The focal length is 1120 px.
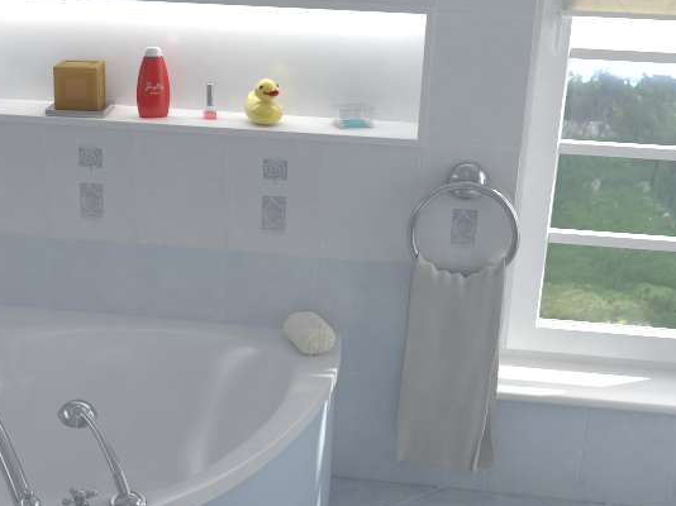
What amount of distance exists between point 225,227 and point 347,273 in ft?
1.16

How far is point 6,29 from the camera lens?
123 inches

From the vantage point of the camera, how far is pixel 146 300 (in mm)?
3133

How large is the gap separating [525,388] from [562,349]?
23 cm

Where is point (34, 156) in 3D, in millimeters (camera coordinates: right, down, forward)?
(-828, -265, 3028)

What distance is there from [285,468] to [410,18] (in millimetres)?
1238

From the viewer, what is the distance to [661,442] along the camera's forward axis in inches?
123

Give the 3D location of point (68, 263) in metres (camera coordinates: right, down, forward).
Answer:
(-0.76, 0.03, 3.12)

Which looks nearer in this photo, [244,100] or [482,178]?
[482,178]

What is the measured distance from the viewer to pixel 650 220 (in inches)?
124

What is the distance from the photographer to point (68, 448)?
118 inches

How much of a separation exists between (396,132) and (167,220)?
664mm

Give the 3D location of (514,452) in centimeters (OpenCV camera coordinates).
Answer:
(49, 56, 318)

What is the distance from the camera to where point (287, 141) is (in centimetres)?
295

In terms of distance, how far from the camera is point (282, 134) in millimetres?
2941

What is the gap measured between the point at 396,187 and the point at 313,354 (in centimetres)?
49

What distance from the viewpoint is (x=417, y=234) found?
3.00m

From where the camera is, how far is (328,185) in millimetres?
2979

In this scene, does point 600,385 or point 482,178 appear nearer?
point 482,178

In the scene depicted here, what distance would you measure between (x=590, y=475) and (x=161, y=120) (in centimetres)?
154

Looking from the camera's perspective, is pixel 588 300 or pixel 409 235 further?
pixel 588 300
